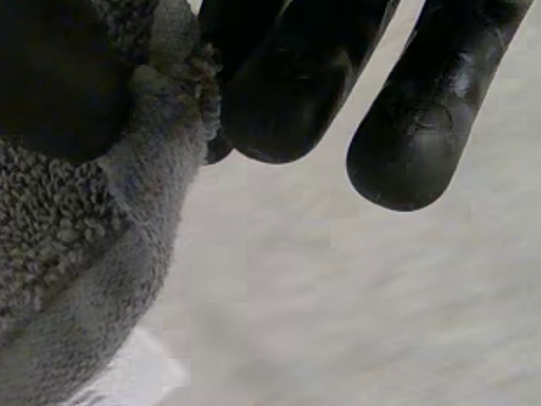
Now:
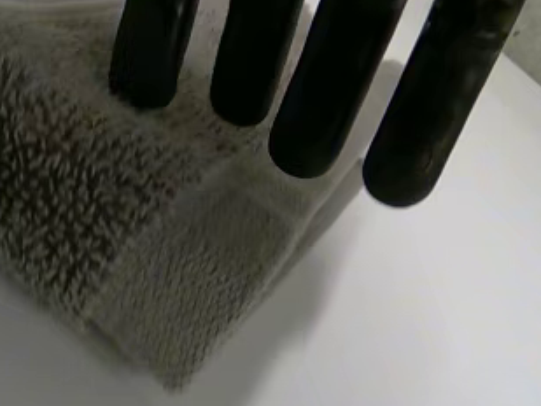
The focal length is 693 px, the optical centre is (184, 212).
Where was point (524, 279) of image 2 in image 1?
out of view
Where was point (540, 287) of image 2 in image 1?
out of view
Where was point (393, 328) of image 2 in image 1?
out of view
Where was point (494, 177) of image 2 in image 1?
out of view
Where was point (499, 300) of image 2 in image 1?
out of view
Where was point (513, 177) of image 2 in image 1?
out of view
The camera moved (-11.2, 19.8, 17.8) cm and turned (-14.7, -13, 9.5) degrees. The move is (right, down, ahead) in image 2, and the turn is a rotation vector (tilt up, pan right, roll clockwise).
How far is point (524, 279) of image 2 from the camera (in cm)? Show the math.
Match in image 1: out of view, so can't triangulate
Depth by eye ≈ 24.6 cm
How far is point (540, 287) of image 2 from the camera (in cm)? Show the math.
Match in image 1: out of view, so can't triangulate
Depth by eye ≈ 25.0 cm
